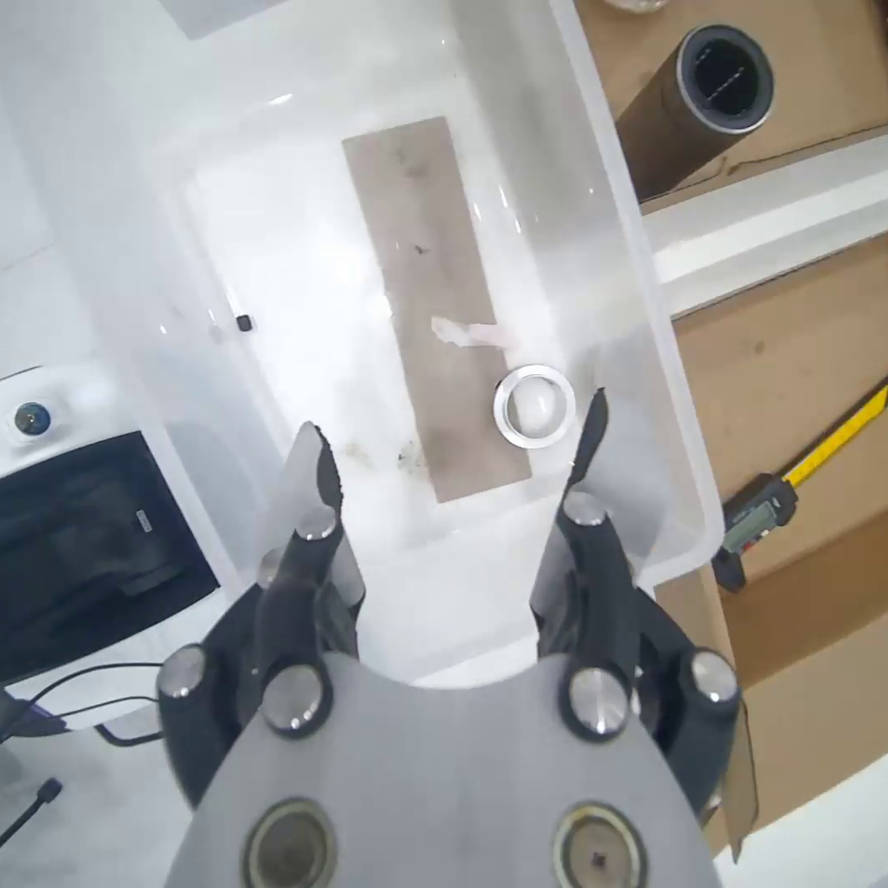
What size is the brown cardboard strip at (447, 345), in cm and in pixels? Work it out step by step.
Actual size ≈ 21.5 cm
Edge pixels: (394, 128), (484, 491)
Size in pixels = √((484 − 394)² + (491 − 128)²) = 374 px
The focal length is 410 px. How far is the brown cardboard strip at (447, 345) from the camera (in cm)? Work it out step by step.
Distance = focal length × actual size ÷ size in pixels = 410 × 21.5 ÷ 374 = 23.6 cm
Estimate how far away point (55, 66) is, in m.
0.128
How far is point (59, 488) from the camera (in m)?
0.631
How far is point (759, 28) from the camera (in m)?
0.223
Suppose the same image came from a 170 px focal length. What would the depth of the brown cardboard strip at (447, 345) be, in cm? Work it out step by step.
Distance = focal length × actual size ÷ size in pixels = 170 × 21.5 ÷ 374 = 9.8 cm
